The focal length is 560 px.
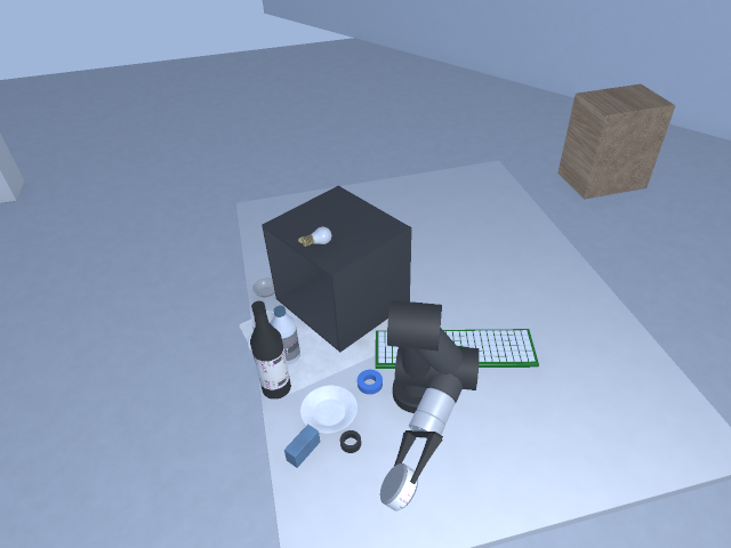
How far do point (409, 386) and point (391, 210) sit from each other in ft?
2.83

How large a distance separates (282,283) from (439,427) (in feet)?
2.45

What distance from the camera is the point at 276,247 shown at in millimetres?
1597

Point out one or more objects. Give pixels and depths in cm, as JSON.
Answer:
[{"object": "bulb", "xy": [318, 236], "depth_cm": 142.1}, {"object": "bottle", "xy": [287, 333], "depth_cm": 144.2}, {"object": "block", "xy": [302, 445], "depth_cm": 127.1}]

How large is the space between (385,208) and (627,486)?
1.21 m

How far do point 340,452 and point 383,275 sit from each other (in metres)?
0.47

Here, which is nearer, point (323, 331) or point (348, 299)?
point (348, 299)

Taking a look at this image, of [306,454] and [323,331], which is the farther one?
[323,331]

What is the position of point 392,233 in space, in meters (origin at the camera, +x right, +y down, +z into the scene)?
(0.071, -0.108, 1.477)

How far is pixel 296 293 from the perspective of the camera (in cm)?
171.7

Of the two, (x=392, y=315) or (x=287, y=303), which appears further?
(x=287, y=303)

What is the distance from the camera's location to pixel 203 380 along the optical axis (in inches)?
92.00

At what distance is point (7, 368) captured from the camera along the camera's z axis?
2.43 m

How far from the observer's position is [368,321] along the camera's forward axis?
5.140ft

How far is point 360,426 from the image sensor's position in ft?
4.47

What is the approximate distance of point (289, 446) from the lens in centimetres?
127.0

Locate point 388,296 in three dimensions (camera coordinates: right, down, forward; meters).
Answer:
(0.067, 0.063, 1.579)

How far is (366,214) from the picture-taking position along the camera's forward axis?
154.9cm
